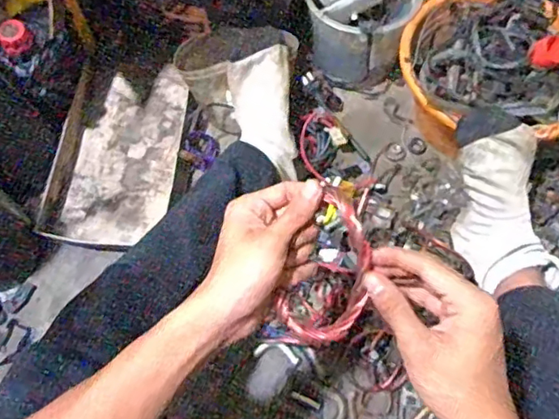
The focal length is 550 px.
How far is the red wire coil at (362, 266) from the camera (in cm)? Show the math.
Edge pixels: (352, 203), (297, 341)
True size ≈ 11.3 cm
Apparent size = sqrt((352 - 297)^2 + (341 - 203)^2) = 149 px
Depth = focal length * true size / apparent size = 550 * 11.3 / 149 = 41.7 cm
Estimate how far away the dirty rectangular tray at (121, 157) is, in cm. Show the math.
Edge pixels: (169, 63), (122, 250)
True size ≈ 30.3 cm
Apparent size = sqrt((169 - 122)^2 + (250 - 63)^2) = 193 px
Depth = focal length * true size / apparent size = 550 * 30.3 / 193 = 86.3 cm
